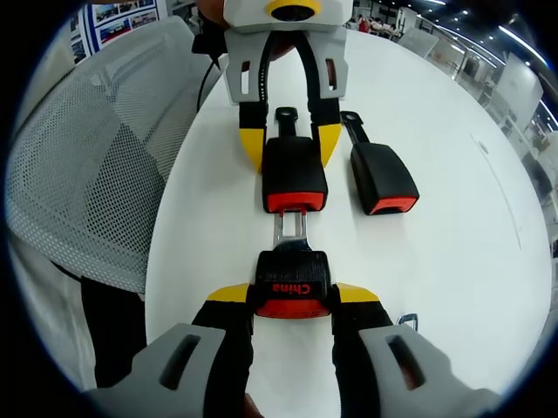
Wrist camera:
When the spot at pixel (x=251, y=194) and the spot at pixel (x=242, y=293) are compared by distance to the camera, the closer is the spot at pixel (x=242, y=293).
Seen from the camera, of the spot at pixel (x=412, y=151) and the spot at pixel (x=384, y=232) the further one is the spot at pixel (x=412, y=151).
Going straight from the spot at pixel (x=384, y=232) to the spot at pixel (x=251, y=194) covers 13.0 cm.
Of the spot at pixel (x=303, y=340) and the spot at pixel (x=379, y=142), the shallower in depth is the spot at pixel (x=303, y=340).
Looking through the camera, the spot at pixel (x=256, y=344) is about 10.9 cm away.
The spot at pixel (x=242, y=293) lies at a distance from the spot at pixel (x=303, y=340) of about 6.6 cm.
